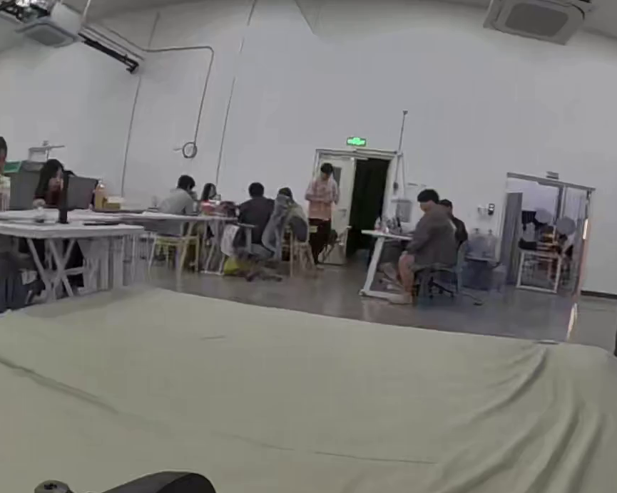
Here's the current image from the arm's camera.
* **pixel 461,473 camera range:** 0.50 meters
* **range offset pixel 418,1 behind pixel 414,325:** 3.34 meters
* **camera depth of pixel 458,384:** 0.85 meters
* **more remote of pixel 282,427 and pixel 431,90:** pixel 431,90
